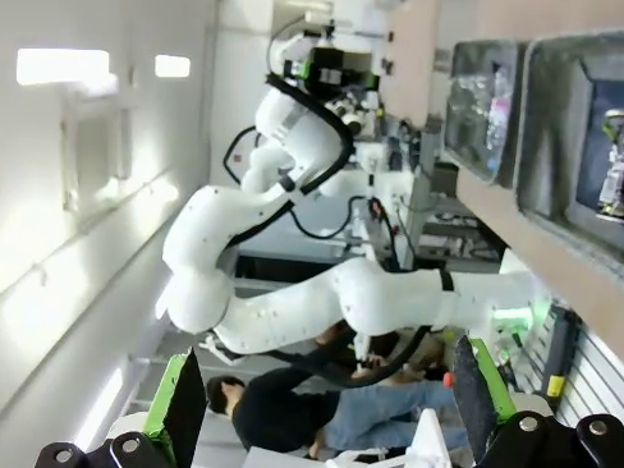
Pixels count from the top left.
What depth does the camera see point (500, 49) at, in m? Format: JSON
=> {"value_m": 0.749}
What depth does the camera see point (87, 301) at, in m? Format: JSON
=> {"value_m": 2.783}
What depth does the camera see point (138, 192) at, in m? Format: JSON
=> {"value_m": 3.572}
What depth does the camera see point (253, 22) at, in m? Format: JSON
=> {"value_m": 5.538}
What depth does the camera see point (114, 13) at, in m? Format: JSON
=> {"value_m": 2.855}
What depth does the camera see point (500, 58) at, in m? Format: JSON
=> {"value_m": 0.759}
